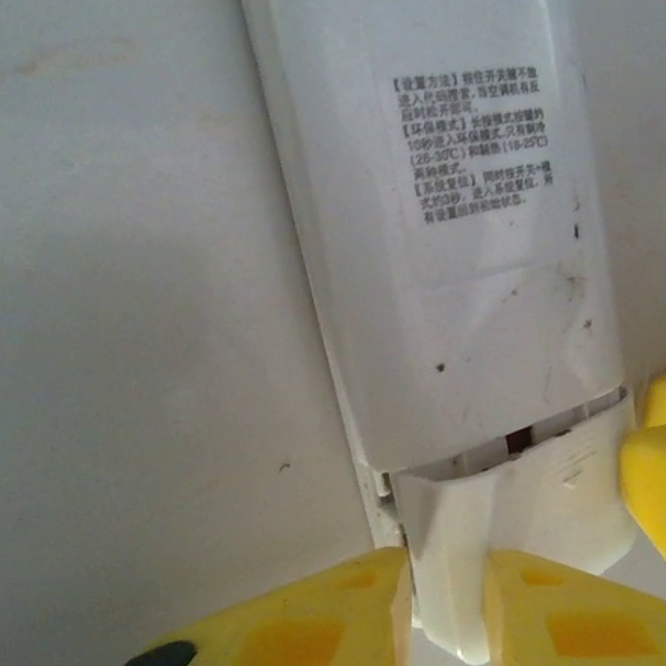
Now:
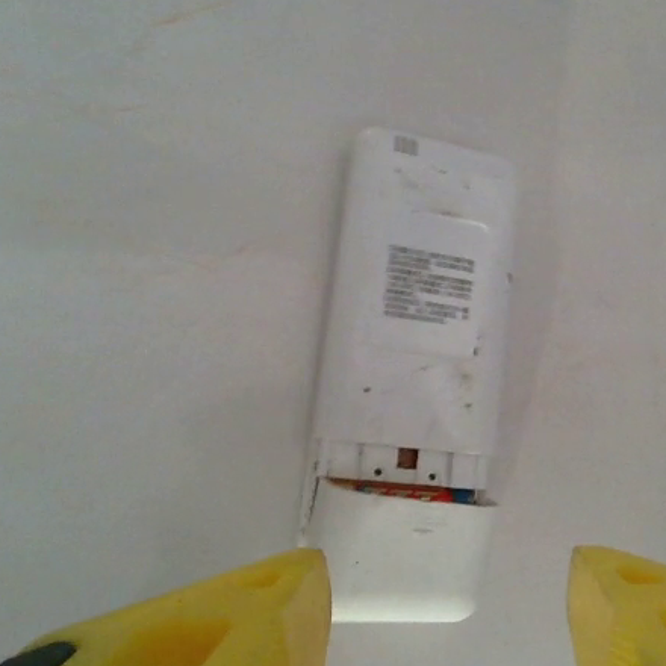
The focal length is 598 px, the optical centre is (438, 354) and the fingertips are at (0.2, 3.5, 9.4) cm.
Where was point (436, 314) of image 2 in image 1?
[505, 189]
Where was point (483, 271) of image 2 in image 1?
[551, 83]
